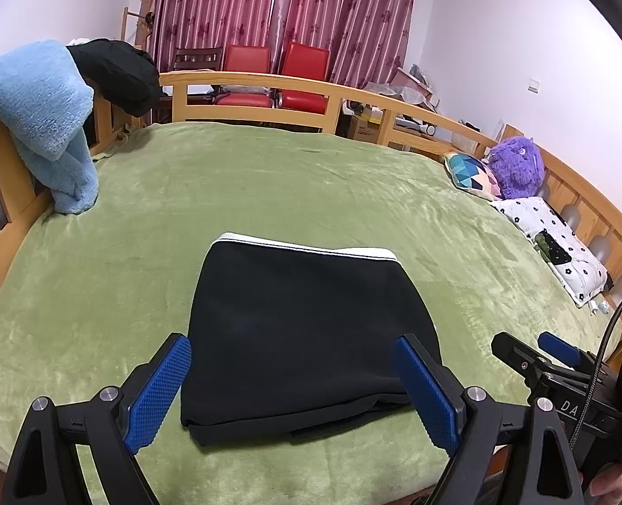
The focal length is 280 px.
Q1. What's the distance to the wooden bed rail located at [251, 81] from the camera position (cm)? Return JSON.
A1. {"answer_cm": 91.8}

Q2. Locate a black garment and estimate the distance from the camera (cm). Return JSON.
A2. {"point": [117, 71], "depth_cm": 48.9}

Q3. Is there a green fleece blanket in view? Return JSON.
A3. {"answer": true}

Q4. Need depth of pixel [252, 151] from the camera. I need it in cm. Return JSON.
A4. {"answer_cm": 85.8}

